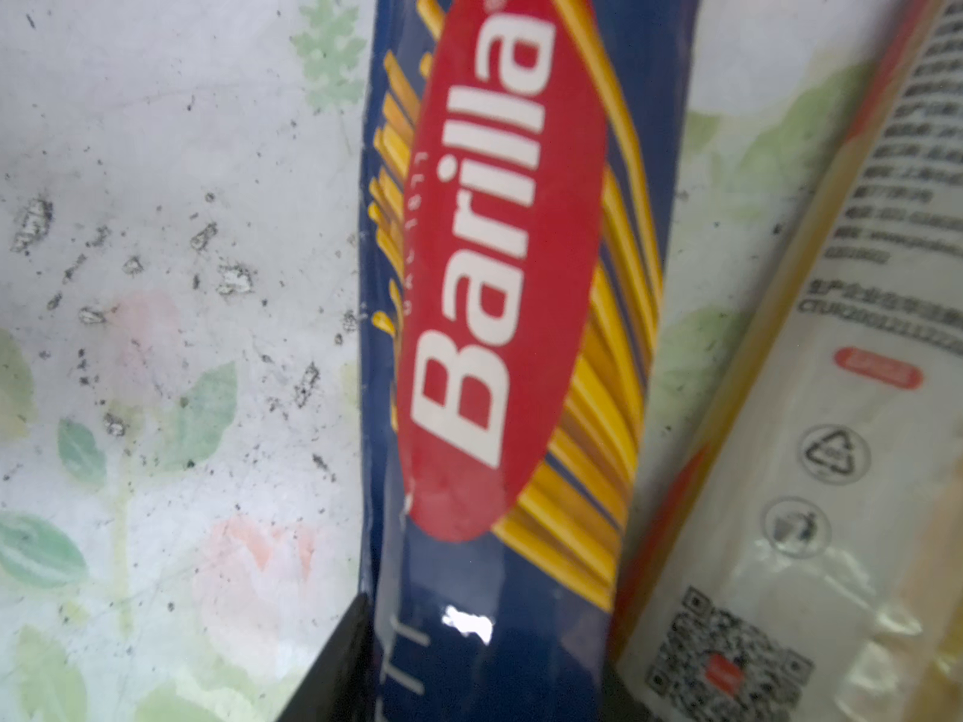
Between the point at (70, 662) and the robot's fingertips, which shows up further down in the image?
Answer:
The point at (70, 662).
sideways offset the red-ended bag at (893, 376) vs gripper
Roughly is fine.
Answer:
Right 84 millimeters.
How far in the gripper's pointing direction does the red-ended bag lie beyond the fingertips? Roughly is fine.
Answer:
7 millimeters.
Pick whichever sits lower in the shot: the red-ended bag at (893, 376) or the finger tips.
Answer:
The finger tips.
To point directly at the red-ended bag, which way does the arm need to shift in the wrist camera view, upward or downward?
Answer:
Up.
